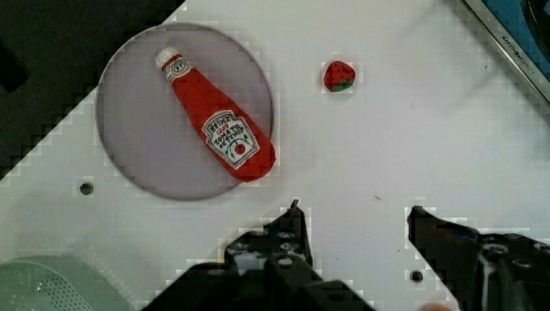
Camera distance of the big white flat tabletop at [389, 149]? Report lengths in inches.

22.2 inches.

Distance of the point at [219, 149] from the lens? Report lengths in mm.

500 millimetres.

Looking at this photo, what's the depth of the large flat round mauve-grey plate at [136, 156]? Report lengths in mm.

533 millimetres.

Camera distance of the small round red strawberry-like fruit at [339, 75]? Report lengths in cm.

55.2 centimetres.

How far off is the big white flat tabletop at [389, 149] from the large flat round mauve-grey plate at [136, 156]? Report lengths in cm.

34.6 centimetres.

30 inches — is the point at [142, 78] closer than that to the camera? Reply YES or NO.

YES.

